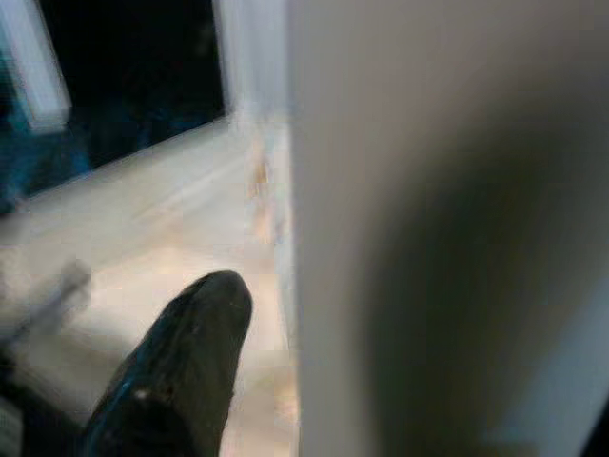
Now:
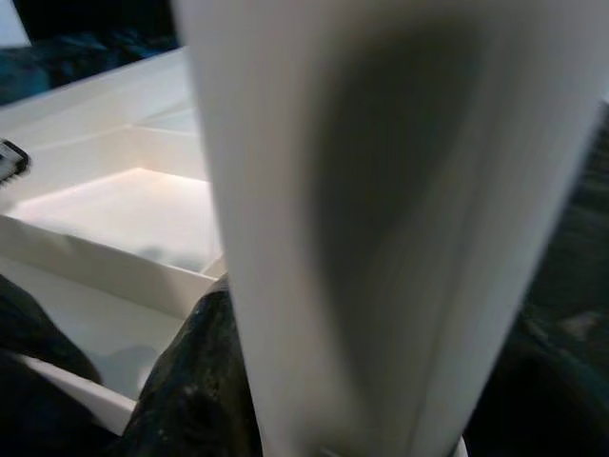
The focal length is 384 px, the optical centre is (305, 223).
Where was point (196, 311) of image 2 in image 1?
on the gripper
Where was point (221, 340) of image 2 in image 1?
on the gripper
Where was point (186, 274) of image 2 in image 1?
hidden
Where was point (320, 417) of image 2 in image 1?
out of view
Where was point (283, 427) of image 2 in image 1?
out of view
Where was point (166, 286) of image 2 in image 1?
hidden
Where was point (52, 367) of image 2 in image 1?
out of view
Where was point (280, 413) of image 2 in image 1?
out of view
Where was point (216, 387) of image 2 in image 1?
on the gripper
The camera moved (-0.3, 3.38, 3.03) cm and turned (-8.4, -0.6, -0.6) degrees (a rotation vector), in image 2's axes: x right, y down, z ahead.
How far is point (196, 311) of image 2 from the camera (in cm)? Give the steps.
Same point in image 1: it moves with the camera, so can't triangulate
Depth by eye ≈ 6.9 cm
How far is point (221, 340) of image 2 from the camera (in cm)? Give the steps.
Same point in image 1: it moves with the camera, so can't triangulate
Depth by eye ≈ 6.2 cm
